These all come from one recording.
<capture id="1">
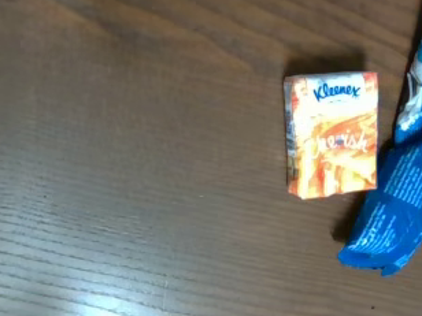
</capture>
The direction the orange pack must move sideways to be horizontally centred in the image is left.
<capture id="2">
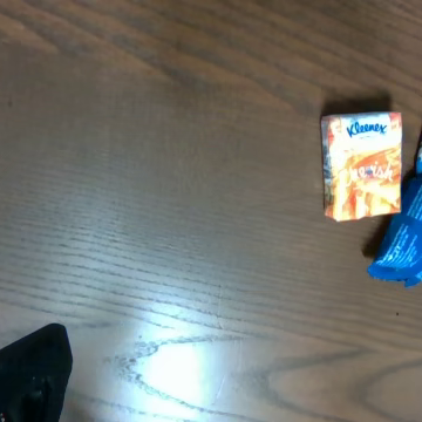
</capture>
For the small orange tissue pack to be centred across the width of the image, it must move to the left.
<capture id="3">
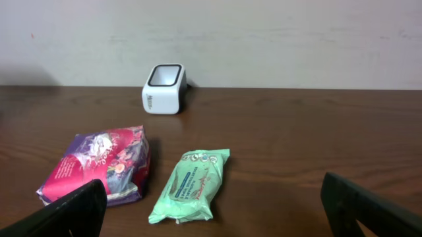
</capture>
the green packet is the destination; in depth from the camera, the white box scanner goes closer
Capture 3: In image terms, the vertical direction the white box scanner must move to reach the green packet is down.
